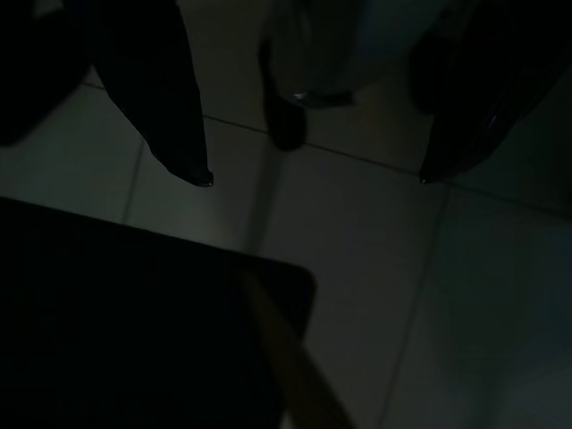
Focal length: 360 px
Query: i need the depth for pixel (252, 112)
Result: Approx. 61.6 cm.
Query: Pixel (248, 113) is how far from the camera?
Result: Approx. 61.6 cm.
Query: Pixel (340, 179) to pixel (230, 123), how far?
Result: Approx. 21.8 cm.
